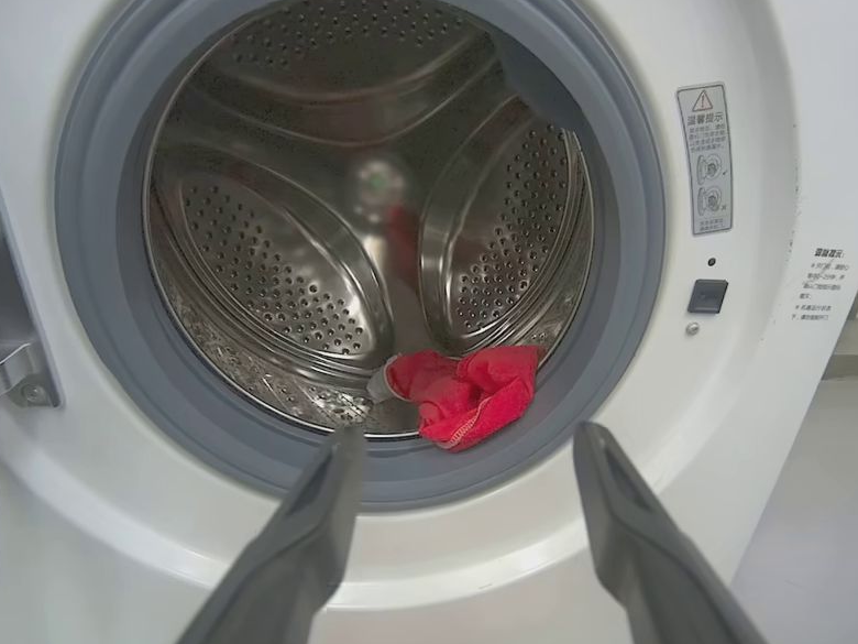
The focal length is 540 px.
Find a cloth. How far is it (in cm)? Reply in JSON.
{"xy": [474, 391], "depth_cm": 41.9}
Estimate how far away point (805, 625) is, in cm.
65.9
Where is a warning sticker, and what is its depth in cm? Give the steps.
Pixel: (700, 99)
Edge pixels: (700, 86), (717, 232)
Apparent span = sqrt((717 - 700)^2 + (232 - 86)^2) = 147 px
Real span: about 8.0 cm
Depth = focal length * real span / apparent span = 540 * 8.0 / 147 = 29.4 cm
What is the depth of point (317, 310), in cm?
63.8
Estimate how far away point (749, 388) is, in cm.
34.8
